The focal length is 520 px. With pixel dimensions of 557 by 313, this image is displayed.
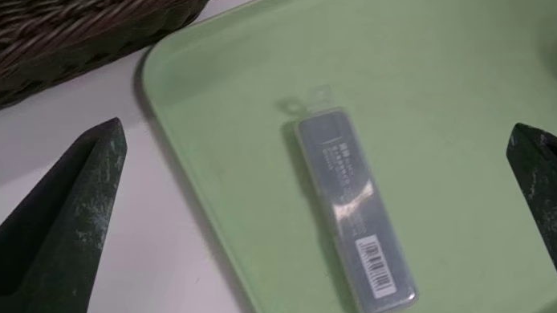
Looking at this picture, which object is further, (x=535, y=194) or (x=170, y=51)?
(x=170, y=51)

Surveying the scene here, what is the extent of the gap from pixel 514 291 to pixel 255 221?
6.31 inches

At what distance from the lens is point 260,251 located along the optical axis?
306 millimetres

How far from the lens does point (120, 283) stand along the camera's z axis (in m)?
0.297

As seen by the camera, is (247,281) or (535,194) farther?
(247,281)

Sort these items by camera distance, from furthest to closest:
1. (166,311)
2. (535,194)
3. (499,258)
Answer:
(499,258) > (166,311) > (535,194)

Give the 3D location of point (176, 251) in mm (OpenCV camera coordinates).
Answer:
(-60, 56, 305)

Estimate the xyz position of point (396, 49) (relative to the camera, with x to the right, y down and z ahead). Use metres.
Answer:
(0.082, -0.074, 0.359)

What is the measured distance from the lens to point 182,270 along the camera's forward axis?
30.1cm

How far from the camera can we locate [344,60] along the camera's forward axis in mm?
353

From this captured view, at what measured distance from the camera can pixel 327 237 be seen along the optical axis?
31.2cm

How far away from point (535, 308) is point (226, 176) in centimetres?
20.1

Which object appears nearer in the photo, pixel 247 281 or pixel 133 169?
pixel 247 281

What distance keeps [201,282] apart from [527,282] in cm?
19.5

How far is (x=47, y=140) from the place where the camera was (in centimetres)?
32.2

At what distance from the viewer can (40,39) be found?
0.775 ft

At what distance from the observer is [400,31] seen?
14.34 inches

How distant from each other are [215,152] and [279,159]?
40mm

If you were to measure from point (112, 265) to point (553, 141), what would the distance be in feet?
0.835

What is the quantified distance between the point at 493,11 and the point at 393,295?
0.223 m

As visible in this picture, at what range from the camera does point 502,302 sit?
307mm

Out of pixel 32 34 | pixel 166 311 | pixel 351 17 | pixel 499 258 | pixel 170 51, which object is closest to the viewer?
pixel 32 34

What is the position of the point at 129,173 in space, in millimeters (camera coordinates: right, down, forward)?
(-92, 11, 319)
